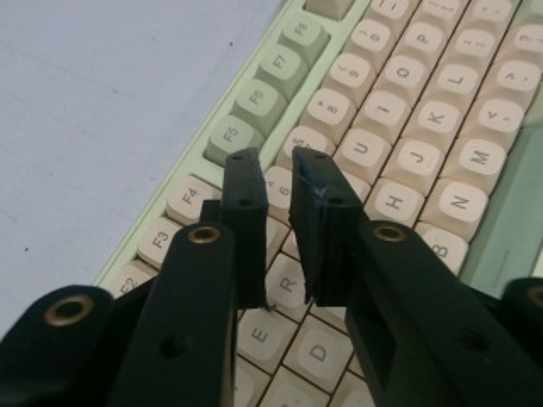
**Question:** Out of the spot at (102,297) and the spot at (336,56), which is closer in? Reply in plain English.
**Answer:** The spot at (102,297) is closer.

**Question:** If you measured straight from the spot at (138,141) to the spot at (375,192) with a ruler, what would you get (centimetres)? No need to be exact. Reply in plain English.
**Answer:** About 13 centimeters.

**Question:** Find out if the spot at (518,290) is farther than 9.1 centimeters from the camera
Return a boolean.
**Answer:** False

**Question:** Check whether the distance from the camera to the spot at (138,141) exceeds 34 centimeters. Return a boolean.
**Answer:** False

